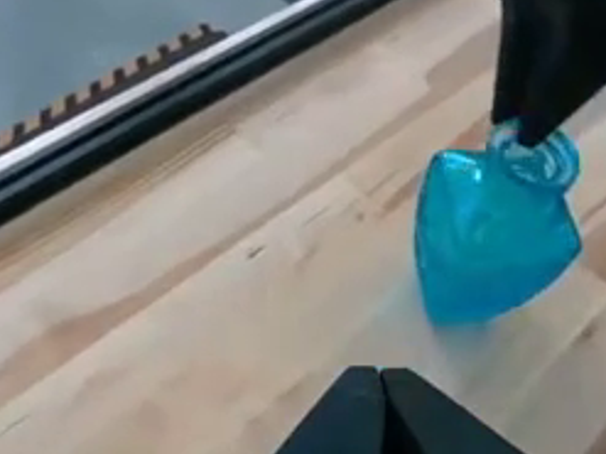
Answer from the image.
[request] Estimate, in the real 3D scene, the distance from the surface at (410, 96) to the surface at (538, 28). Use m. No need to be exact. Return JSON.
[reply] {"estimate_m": 0.22}
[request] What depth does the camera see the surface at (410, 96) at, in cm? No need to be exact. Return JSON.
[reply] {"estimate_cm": 58}
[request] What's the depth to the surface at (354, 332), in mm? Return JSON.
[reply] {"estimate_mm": 452}
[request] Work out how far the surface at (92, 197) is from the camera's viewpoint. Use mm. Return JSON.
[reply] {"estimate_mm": 483}
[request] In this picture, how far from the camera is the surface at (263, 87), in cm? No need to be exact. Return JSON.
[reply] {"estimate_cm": 56}
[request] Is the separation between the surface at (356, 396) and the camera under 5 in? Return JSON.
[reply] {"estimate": true}
